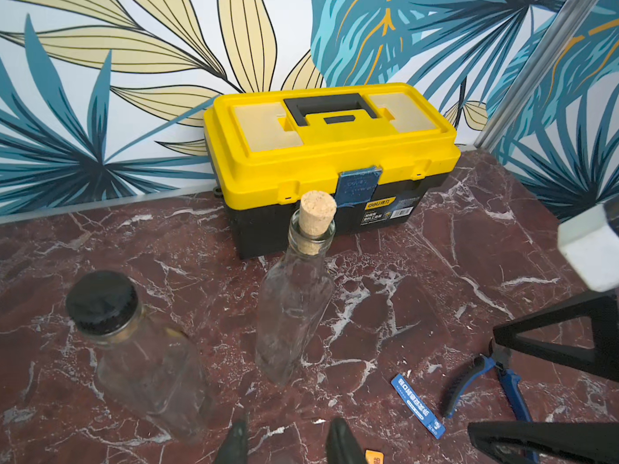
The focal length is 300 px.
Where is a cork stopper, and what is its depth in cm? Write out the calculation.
Position in the image: (317, 201)
Opposite edges: (299, 213), (333, 216)
Span in pixels = √((333 - 299)² + (216 - 213)²) = 34 px
Real span ≈ 2.1 cm
Depth = focal length · real span / span in pixels = 300 · 2.1 / 34 = 18.5 cm
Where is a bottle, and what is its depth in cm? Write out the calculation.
Position in the image: (296, 288)
Opposite edges: (267, 273), (329, 301)
Span in pixels = √((329 - 267)² + (301 - 273)²) = 68 px
Real span ≈ 5.5 cm
Depth = focal length · real span / span in pixels = 300 · 5.5 / 68 = 24.3 cm
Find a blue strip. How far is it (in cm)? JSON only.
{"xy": [409, 396], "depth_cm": 40.0}
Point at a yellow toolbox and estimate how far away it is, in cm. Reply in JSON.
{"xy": [361, 144], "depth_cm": 39.1}
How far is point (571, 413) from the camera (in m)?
0.415
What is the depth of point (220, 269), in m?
0.474
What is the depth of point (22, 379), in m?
0.358
